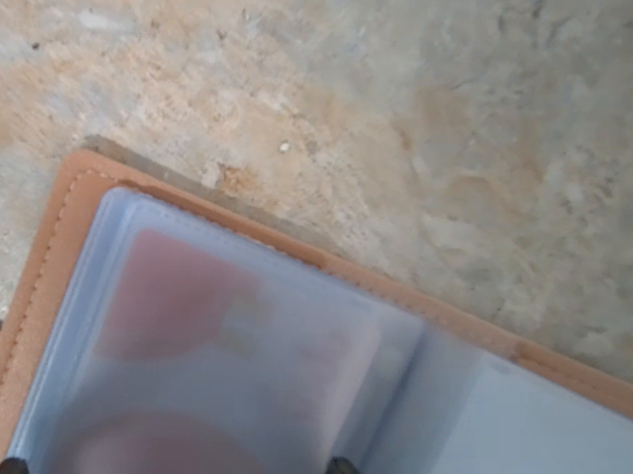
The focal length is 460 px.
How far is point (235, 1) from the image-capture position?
9.5cm

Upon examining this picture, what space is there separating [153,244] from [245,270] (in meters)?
0.021

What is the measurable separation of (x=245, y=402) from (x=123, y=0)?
87mm

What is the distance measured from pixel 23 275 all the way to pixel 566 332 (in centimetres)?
12.1

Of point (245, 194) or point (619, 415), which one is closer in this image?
point (245, 194)

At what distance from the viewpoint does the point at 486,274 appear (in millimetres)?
118

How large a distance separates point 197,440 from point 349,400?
0.115ft

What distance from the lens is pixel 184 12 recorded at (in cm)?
9.2

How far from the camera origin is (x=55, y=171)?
8.9 cm

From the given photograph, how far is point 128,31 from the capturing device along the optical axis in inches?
3.51

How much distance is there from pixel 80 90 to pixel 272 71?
4.1 cm

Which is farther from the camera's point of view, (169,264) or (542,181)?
(542,181)

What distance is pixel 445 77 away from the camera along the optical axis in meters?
0.110

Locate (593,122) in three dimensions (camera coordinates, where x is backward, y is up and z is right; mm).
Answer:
(-120, 23, 55)

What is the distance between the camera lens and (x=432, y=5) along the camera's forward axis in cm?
10.7

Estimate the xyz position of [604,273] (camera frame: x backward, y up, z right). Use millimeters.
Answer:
(-126, -7, 59)

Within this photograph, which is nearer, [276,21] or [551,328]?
[276,21]

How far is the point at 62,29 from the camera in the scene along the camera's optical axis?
85 millimetres

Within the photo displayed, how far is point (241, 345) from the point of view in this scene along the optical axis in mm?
105

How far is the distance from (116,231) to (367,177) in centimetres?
5.6

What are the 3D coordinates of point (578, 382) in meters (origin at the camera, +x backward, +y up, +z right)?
(-0.128, -0.030, 0.054)
